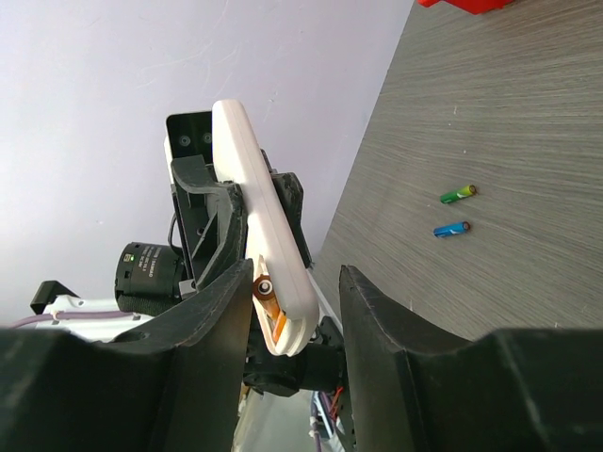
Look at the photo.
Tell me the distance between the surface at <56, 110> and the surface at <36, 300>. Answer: 35.8 cm
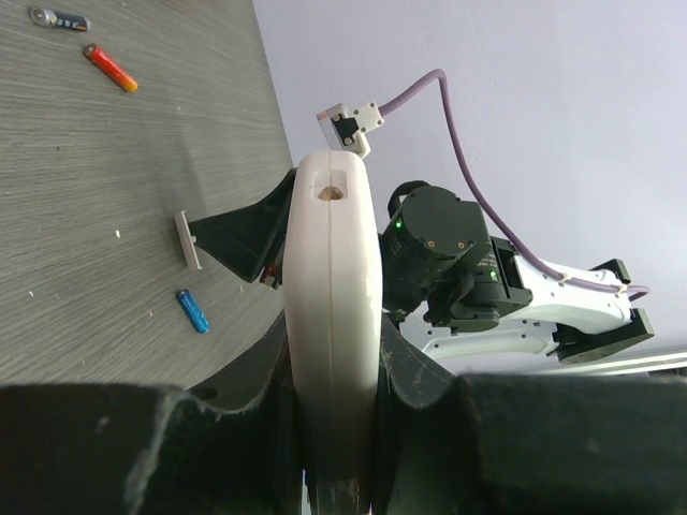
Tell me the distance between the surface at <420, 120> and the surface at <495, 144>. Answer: 14.1 cm
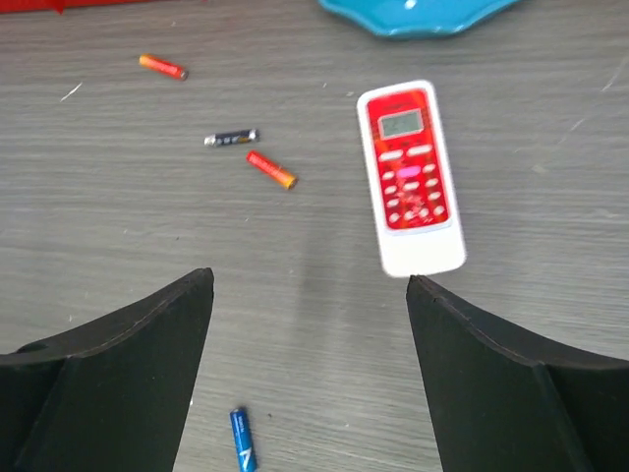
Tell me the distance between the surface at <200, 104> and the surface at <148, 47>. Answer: 7.6 cm
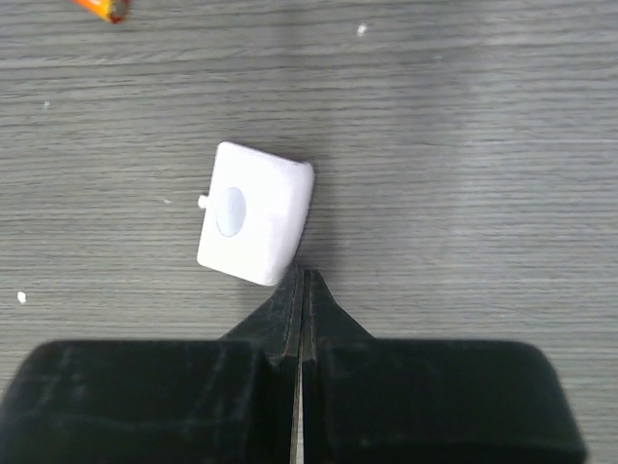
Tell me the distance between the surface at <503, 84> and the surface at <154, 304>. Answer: 15.4 cm
